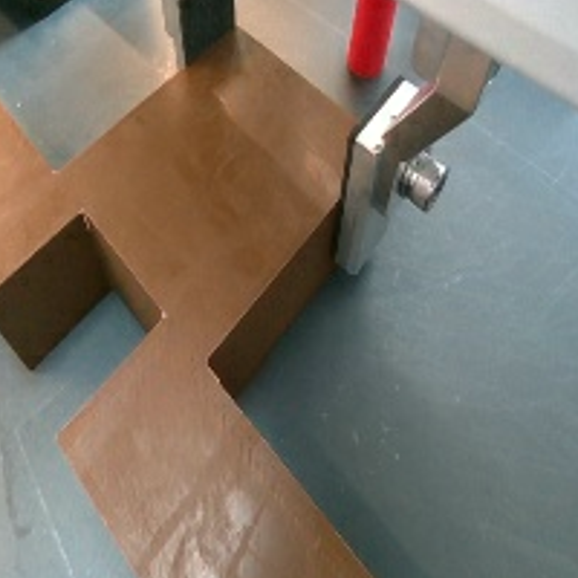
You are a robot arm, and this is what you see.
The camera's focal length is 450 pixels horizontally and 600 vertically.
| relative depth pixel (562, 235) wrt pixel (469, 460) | 3.3cm |
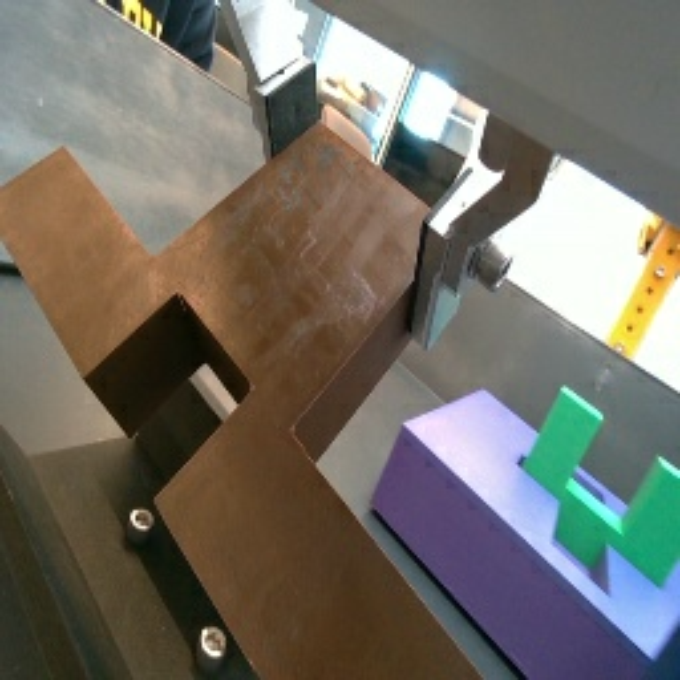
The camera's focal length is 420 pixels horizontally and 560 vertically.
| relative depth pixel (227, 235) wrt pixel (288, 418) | 2.5cm |
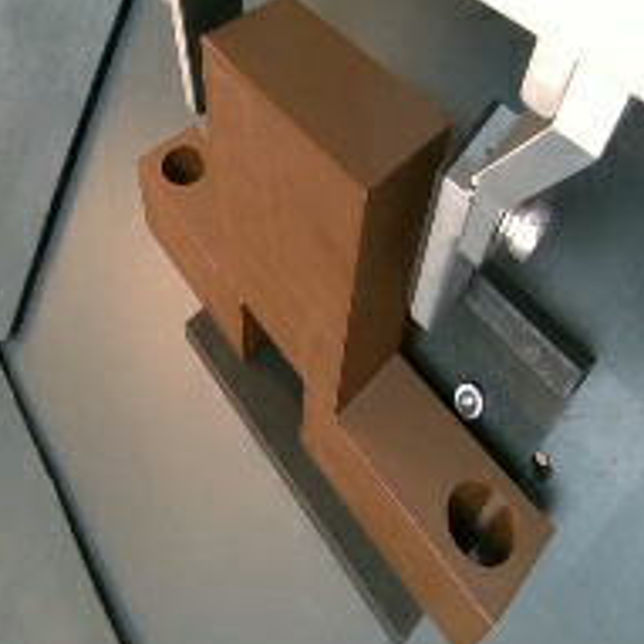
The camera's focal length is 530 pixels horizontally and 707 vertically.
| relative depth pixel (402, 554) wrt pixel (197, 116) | -9.4cm |
